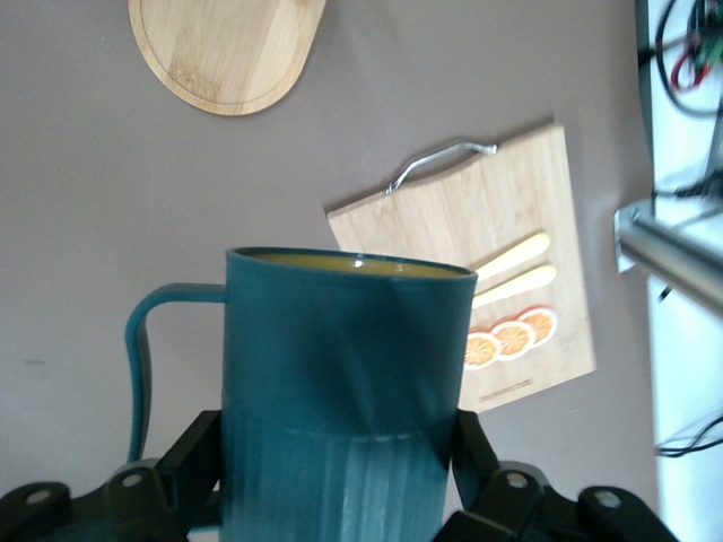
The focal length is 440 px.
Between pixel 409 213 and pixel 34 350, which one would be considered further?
pixel 34 350

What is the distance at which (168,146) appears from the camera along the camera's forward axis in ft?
1.27

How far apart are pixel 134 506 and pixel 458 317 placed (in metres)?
0.09

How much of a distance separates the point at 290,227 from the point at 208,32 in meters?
0.18

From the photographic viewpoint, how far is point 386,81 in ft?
1.26

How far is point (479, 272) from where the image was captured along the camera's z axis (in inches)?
18.27

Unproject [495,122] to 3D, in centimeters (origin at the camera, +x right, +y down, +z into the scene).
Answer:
(12.4, -14.6, 41.4)

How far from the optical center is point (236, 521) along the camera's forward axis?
0.12 m

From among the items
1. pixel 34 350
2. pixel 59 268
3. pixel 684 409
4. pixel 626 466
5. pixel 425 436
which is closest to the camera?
pixel 425 436

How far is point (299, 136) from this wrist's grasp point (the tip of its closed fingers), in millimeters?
304

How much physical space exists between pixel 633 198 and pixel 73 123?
0.55 m

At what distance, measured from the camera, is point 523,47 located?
0.39 meters

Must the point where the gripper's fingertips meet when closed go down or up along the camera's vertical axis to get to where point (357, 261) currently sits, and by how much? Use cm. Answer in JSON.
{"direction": "up", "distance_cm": 6.8}

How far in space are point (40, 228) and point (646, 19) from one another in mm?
590

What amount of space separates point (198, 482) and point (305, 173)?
0.33 metres

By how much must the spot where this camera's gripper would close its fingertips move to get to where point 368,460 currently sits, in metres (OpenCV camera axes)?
(0.011, -0.018, -0.058)

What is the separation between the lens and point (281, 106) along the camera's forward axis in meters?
0.38

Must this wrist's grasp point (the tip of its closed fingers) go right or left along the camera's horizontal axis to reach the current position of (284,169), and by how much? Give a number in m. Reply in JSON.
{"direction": "left", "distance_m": 0.065}

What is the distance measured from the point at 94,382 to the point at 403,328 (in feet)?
1.68

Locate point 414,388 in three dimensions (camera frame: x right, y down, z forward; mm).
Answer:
(12, 28, 108)

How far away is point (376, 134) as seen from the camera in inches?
15.98

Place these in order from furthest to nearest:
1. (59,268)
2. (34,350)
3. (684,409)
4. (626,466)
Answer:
(626,466), (684,409), (34,350), (59,268)

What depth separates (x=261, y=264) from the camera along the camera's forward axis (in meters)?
0.10

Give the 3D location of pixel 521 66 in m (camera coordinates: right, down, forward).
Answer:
(0.141, -0.190, 0.394)

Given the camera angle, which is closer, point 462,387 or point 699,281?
point 699,281

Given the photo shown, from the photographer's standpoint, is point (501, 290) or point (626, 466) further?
point (626, 466)

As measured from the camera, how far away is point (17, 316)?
44.3 centimetres
